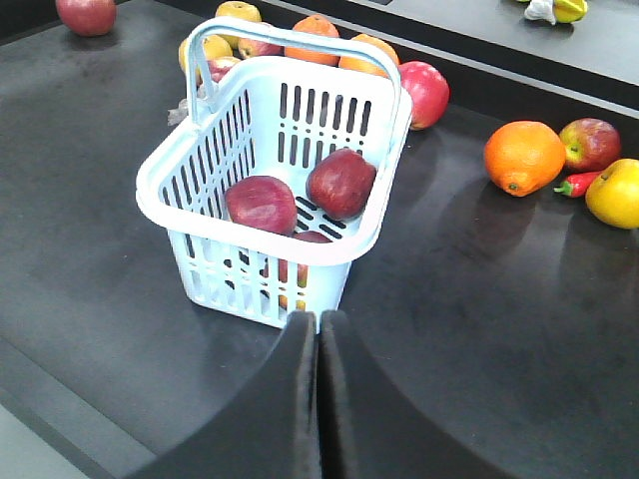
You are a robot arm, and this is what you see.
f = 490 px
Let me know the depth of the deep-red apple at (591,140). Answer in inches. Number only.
25.7
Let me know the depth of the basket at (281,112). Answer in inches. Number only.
23.9
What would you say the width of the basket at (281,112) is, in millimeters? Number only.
199
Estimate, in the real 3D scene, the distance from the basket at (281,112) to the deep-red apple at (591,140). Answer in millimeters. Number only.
407
